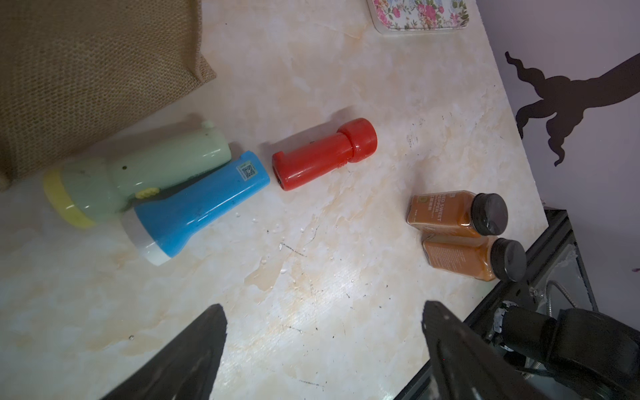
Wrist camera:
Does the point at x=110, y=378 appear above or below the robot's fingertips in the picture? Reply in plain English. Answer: The point at x=110, y=378 appears below the robot's fingertips in the picture.
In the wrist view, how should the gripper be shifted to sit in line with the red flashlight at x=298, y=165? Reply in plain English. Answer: Centering the claw on the red flashlight means moving it 2.4 cm to the left and 0.7 cm up.
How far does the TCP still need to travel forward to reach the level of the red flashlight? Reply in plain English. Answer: The remaining forward travel before the fingers are even with the red flashlight is 15.4 cm.
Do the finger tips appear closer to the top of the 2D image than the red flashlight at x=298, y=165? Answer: No.
